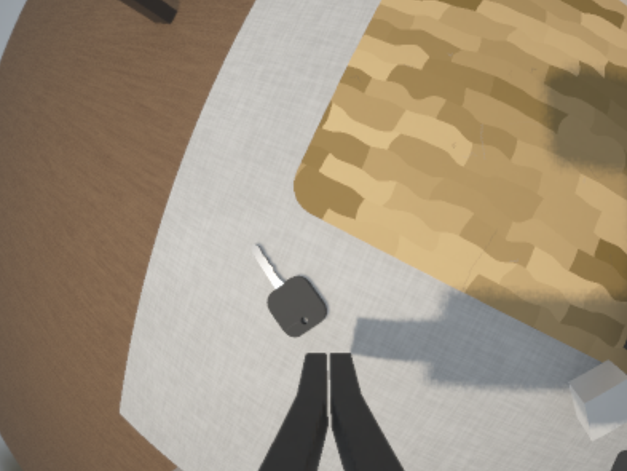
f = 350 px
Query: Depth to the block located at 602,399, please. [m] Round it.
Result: 0.10 m.
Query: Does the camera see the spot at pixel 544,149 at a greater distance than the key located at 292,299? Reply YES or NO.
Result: NO.
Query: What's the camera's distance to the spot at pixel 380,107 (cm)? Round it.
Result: 16 cm.
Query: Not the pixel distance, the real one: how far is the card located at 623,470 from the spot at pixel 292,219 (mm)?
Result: 248 mm.
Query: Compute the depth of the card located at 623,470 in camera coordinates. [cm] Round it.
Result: 11 cm.
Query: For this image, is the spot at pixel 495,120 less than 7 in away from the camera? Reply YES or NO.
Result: YES.
